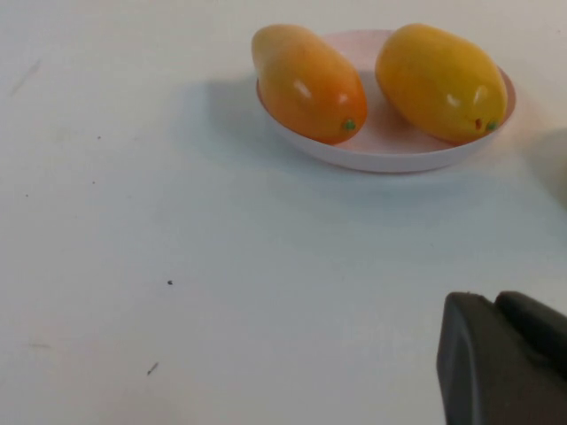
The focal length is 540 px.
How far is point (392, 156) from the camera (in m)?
0.331
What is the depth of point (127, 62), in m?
0.473
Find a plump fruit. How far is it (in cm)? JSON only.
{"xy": [310, 88], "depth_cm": 32.9}
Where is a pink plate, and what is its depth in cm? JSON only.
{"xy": [388, 145], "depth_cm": 36.8}
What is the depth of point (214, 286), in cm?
28.0
